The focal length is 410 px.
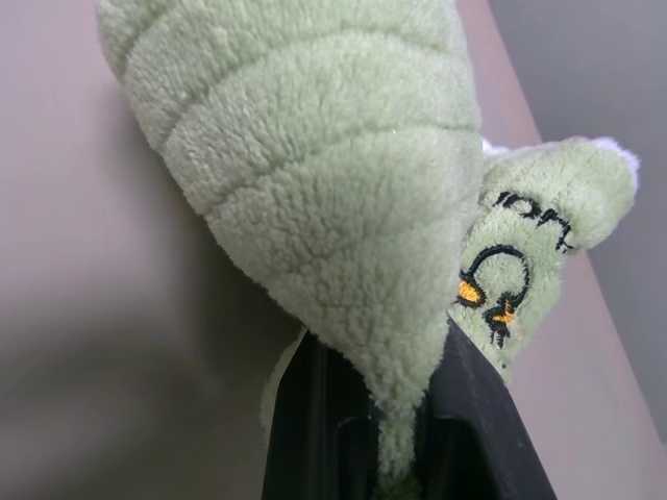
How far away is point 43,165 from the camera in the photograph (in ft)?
0.269

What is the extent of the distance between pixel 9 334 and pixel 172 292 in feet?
0.103

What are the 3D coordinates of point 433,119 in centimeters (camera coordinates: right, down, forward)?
(1.5, -2.1, 6.4)

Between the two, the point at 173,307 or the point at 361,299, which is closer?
the point at 361,299

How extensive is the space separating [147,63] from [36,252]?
43 mm

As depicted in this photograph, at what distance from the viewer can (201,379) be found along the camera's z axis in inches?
3.82

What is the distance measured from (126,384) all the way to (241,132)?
0.061m

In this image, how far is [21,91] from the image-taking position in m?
0.082

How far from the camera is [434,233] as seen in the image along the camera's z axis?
0.060 meters

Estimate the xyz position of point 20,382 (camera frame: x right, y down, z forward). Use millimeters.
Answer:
(-57, 24, 73)

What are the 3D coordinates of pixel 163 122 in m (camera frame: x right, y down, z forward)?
(-0.027, -0.021, 0.065)

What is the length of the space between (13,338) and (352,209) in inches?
2.61

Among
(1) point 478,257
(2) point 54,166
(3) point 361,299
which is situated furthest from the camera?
(1) point 478,257

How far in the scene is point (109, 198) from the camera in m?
0.090

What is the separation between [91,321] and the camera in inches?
3.22

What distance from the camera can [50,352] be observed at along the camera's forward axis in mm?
77

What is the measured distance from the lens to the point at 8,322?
0.073m

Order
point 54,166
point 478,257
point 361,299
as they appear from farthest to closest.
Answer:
point 478,257
point 54,166
point 361,299

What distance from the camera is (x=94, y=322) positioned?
8.2 cm

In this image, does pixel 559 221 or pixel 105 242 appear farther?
pixel 559 221

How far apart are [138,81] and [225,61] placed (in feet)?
0.057

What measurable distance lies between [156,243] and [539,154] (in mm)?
123

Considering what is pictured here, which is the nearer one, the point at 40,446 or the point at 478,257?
the point at 40,446
